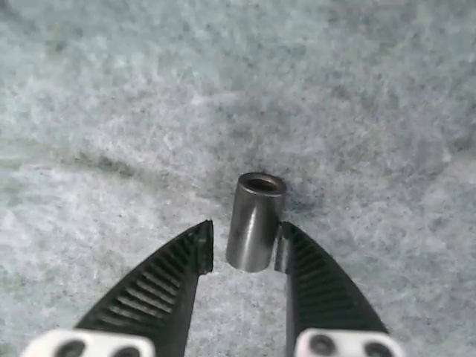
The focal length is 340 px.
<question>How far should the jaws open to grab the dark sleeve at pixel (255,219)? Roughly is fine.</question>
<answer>2 cm</answer>
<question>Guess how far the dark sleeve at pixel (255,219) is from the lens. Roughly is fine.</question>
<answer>12 cm</answer>
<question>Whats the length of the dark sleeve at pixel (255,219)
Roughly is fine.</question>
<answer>4 cm</answer>
